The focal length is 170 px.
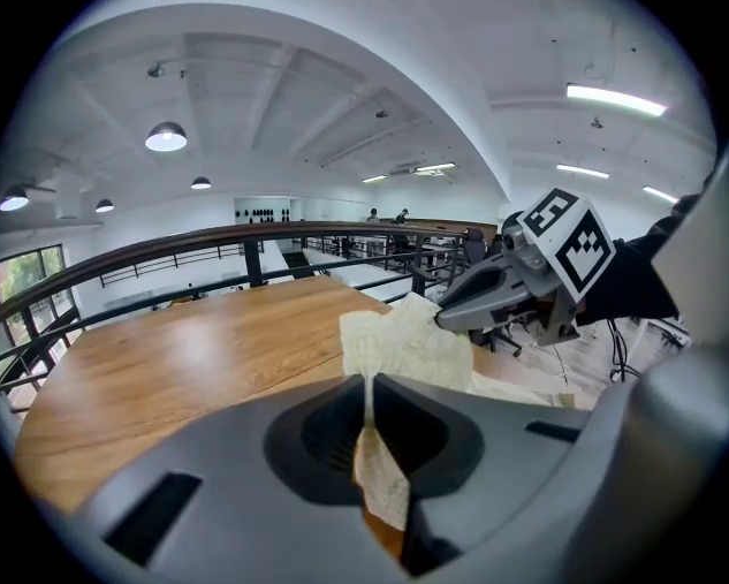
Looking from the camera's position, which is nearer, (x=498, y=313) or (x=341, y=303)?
(x=498, y=313)

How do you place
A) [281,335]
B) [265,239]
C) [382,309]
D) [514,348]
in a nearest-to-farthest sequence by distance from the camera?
[281,335]
[382,309]
[265,239]
[514,348]

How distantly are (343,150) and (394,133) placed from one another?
184.3 cm

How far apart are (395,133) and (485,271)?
525.2 cm

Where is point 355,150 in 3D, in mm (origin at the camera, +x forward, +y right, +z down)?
(4415, -281, -4325)

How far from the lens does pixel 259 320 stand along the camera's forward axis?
0.380m

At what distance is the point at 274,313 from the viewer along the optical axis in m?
0.416

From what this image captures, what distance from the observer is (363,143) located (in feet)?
13.159

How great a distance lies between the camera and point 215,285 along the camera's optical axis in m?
0.611

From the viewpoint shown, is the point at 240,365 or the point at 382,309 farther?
the point at 382,309

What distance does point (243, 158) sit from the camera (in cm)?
391.1

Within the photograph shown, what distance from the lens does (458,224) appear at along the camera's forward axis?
17.050 feet

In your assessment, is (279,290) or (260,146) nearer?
(279,290)

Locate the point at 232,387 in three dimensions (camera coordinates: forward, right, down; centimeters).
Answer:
(20.2, -19.6, 14.2)

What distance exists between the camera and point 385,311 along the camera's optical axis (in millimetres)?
458

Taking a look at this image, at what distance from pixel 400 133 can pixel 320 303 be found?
16.901 ft

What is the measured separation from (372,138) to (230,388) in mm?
5552

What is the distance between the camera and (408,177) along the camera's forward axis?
18.297 feet

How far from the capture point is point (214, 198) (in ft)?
13.356

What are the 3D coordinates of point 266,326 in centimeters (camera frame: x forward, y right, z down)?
(36.2, -22.3, 7.9)

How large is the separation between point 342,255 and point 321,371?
5.134 metres

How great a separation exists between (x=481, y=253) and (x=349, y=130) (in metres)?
4.500

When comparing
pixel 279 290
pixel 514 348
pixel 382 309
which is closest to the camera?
pixel 382 309
